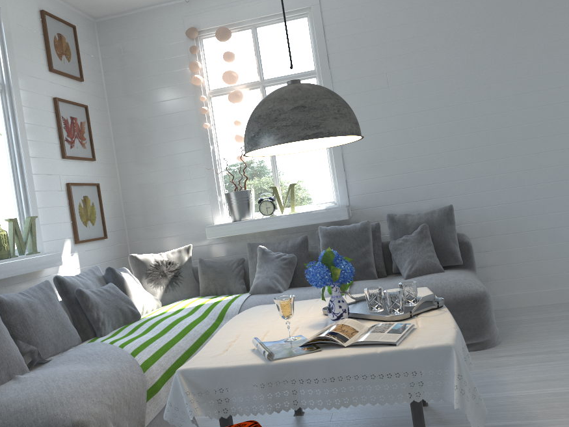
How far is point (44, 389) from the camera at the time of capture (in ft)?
10.0

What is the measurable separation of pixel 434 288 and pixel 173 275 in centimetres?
257

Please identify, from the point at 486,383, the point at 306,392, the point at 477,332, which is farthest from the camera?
the point at 477,332

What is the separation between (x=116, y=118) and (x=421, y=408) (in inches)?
205

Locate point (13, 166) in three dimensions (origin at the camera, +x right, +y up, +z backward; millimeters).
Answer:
(-2261, 389, -4831)

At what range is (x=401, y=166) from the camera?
584 centimetres

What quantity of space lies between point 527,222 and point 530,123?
968 mm

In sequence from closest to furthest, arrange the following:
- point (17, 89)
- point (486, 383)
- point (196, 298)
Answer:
point (486, 383) → point (17, 89) → point (196, 298)

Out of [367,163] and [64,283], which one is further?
[367,163]

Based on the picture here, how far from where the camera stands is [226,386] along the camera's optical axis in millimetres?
2302

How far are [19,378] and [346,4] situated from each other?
456cm

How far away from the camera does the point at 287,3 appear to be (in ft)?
19.7

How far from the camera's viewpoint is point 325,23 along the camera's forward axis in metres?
5.94

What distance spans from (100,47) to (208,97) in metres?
1.38

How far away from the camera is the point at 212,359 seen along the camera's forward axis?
8.09 feet

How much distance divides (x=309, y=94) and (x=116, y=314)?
2.77 meters

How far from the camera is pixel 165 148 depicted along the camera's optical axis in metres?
6.34

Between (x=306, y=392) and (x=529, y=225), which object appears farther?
(x=529, y=225)

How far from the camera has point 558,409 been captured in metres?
3.13

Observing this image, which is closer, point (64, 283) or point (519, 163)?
point (64, 283)

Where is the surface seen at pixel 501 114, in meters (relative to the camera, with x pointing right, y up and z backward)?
(2.13, 0.97, -5.63)

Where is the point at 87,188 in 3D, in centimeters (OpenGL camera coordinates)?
(-197, 25, -577)

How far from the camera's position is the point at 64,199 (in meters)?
5.39
